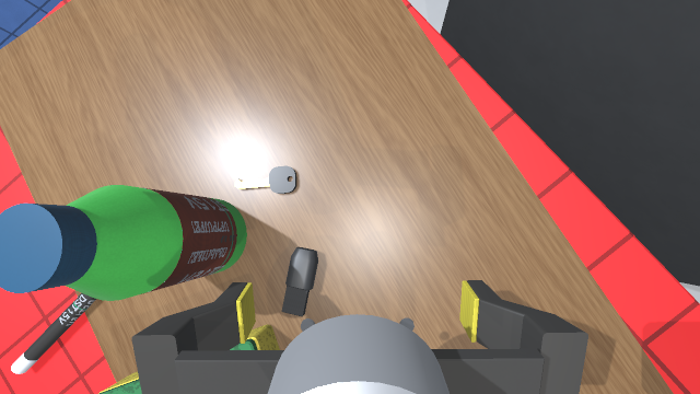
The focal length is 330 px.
Q1. Is the bottle seen at <118, 242> farther from the camera than the plug seen at <300, 280>, or is it the other way around? Use a full sentence.
A1. Comparing the plug seen at <300, 280> and the bottle seen at <118, 242>, the more distant object is the plug.

Q2. What's the camera depth reading for the key seen at <272, 182>? Use a full sentence.
A2. The distance between the lens and the key seen at <272, 182> is 8.7 inches.

Q3. Find the distance between the spot at <65, 6> and the camera. Use a full sentence.
A3. The range from the camera to the spot at <65, 6> is 10.1 inches.

Q4. Tell me the distance between the camera and the pen seen at <53, 334>. Use a full sentence.
A4. The pen seen at <53, 334> has a depth from the camera of 8.9 inches.

Q5. Distance, the pen seen at <53, 334> to the bottle seen at <118, 242>? Use a full sentence.
A5. The 3D distance between the pen seen at <53, 334> and the bottle seen at <118, 242> comes to 6.6 inches.

